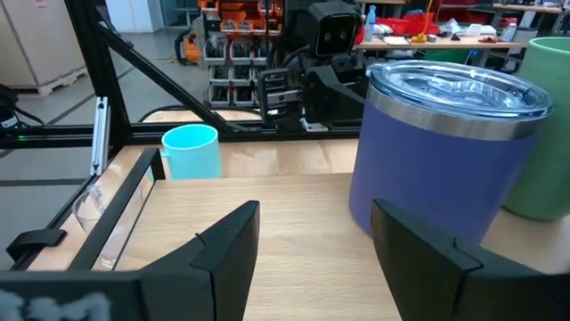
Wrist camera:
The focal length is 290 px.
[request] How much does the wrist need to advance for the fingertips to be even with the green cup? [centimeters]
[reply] 9.4
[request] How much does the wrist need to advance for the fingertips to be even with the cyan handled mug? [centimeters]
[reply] 30.7
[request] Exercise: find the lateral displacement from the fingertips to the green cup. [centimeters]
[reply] right 17.8
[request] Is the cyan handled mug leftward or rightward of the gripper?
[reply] left
